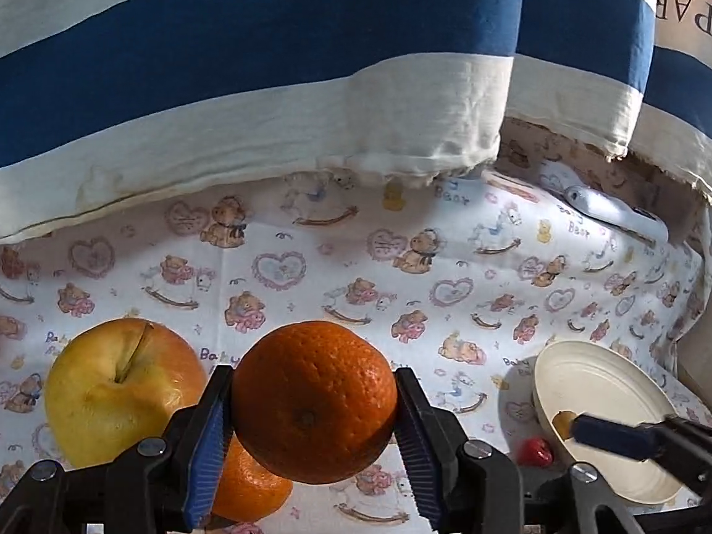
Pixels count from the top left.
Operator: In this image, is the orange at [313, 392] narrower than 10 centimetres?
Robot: Yes
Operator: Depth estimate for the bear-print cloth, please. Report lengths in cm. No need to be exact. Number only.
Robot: 27
